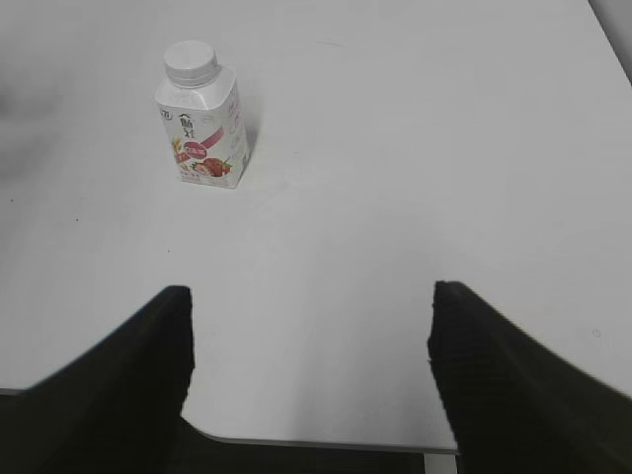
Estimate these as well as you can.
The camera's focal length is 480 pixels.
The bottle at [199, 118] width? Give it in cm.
Somewhere near 6.2 centimeters.
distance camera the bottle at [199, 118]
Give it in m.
It's roughly 0.377 meters from the lens.
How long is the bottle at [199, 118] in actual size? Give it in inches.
close to 5.1 inches
